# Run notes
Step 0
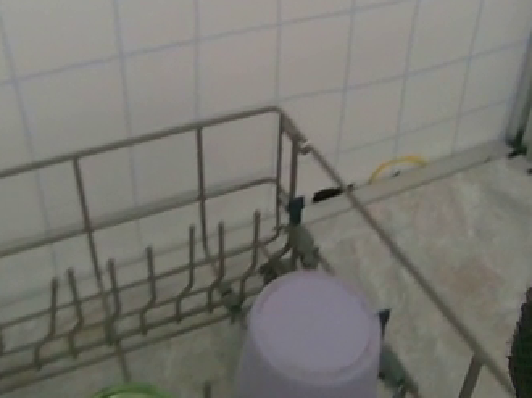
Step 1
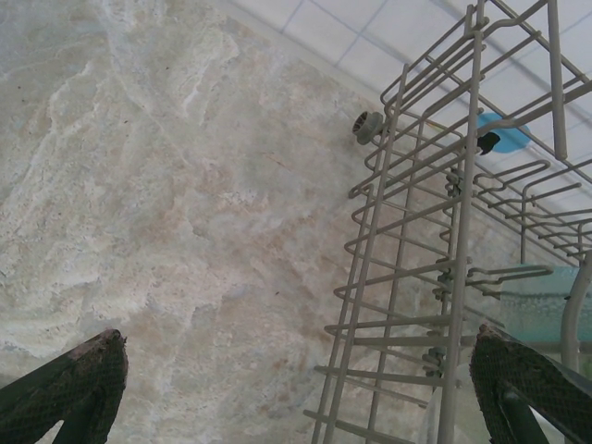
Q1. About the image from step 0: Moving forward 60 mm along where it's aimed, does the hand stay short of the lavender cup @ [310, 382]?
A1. Yes

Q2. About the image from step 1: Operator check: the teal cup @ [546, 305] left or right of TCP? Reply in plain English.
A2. Looks like right.

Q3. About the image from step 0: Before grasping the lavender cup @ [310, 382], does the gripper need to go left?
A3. No

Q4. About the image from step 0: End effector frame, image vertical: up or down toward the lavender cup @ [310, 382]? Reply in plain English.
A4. Go down.

